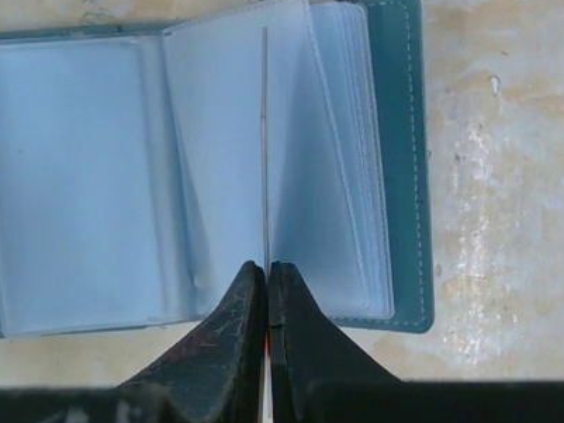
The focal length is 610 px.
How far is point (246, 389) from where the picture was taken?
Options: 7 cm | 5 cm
7 cm
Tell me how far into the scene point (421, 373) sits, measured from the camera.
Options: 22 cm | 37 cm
22 cm
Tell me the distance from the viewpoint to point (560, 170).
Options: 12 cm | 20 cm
20 cm
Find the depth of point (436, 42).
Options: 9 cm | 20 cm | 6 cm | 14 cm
20 cm
